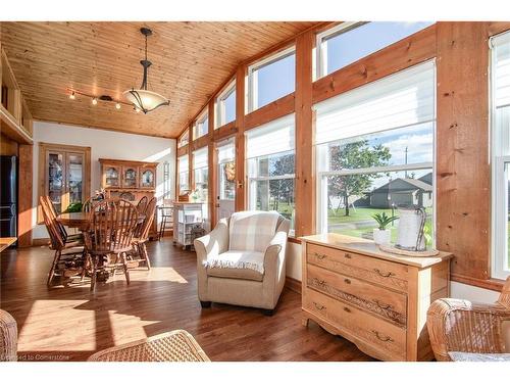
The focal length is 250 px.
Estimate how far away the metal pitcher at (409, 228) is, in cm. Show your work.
Edges: (410, 207), (410, 250)
True span ≈ 28.4 cm
Apparent span = 250 - 207 = 43 px
Distance = focal length · true span / apparent span = 250 · 28.4 / 43 = 165.1 cm
